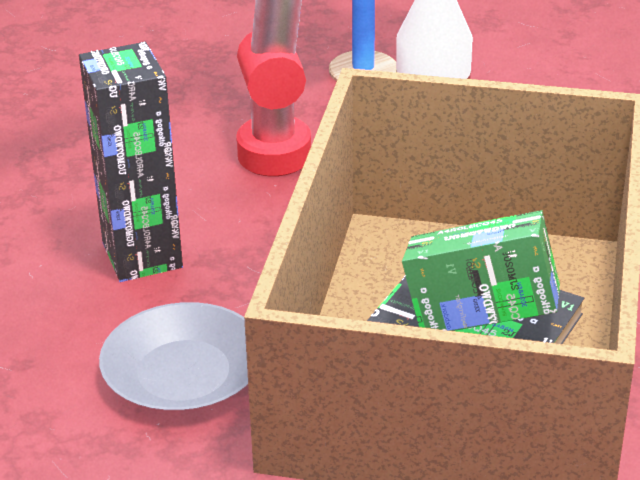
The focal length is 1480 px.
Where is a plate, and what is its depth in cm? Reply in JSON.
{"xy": [177, 356], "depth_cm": 137.2}
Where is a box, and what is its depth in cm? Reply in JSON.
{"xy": [132, 159], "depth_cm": 139.5}
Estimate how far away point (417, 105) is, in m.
1.462
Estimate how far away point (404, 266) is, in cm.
131.2
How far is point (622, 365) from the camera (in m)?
1.105
